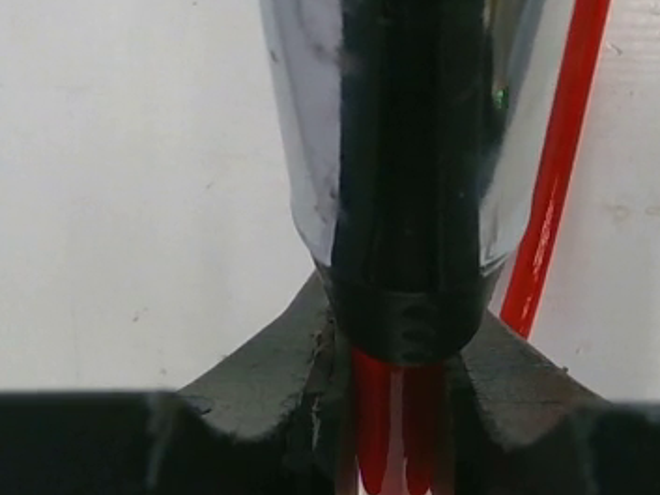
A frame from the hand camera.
Say the depth of pixel (49, 226).
A) 12.1 centimetres B) 24.9 centimetres C) 35.8 centimetres D) 17.3 centimetres
=> C
From this vantage point, how far off is pixel (655, 98)?
A) 41.1 centimetres B) 69.1 centimetres C) 24.4 centimetres D) 116.3 centimetres
=> C
What's the distance to pixel (462, 251) from the camera position?
A) 32.3 centimetres B) 19.8 centimetres C) 7.4 centimetres D) 12.1 centimetres
=> C
